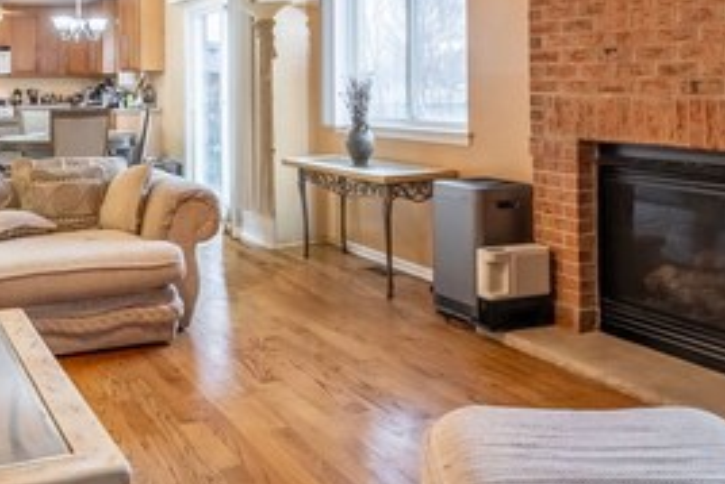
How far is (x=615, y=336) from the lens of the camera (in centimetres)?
407

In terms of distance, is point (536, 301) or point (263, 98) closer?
point (536, 301)

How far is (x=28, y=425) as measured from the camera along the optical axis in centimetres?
203

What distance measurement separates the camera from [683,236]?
3.73 meters

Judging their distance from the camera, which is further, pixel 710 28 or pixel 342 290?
pixel 342 290

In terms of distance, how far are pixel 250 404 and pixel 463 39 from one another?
2509 mm

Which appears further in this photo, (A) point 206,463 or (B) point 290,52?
(B) point 290,52

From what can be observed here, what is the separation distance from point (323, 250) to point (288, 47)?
1532 mm

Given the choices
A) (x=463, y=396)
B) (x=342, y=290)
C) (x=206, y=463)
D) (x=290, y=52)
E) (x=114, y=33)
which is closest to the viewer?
(x=206, y=463)

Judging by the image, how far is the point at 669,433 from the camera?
1851 millimetres

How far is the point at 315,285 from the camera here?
5.31m

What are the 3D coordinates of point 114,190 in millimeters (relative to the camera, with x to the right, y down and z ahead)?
(-1285, -276, 4649)

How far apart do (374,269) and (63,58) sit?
300 inches

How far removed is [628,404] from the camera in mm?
3354

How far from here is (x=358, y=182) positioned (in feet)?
16.6

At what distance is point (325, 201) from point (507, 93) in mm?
2230

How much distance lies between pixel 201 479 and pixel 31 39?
1013cm

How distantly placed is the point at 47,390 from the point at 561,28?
2.80 metres

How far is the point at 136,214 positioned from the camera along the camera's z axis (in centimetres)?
449

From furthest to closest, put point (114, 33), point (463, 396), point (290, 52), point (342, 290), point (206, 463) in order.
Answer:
point (114, 33), point (290, 52), point (342, 290), point (463, 396), point (206, 463)

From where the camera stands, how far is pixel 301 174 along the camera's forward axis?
5942 mm

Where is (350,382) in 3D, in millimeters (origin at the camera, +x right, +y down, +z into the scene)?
(-49, 536, 3589)

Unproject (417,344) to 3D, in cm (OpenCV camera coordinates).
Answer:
(25, 45, 410)
